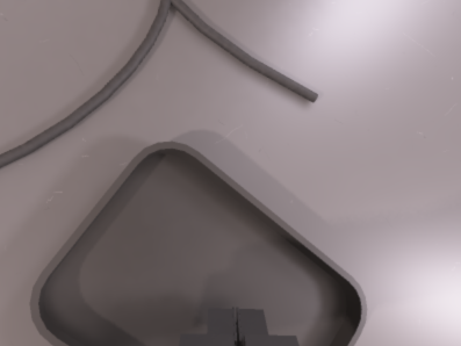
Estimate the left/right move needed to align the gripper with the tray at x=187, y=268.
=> Left: 2.5 centimetres
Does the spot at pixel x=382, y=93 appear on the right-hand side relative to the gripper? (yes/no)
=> Yes
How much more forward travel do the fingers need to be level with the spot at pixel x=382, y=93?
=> 9.5 centimetres
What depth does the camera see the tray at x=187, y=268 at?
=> 19.8 centimetres
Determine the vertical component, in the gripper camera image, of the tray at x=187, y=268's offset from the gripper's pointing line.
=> Up: 2.1 centimetres
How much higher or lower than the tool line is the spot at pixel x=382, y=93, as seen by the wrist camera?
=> Up: 11.0 centimetres
